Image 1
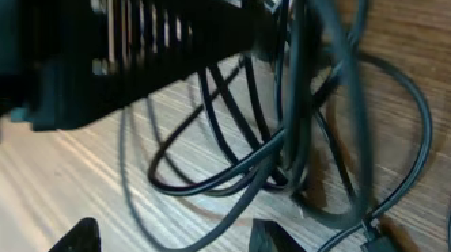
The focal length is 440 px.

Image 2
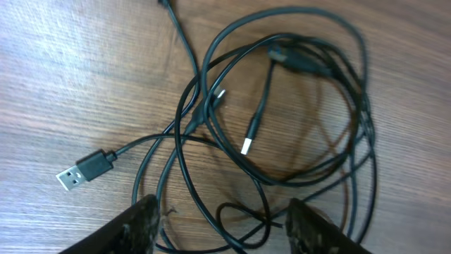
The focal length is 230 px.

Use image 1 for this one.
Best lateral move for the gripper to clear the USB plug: left.
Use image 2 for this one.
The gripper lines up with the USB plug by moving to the left.
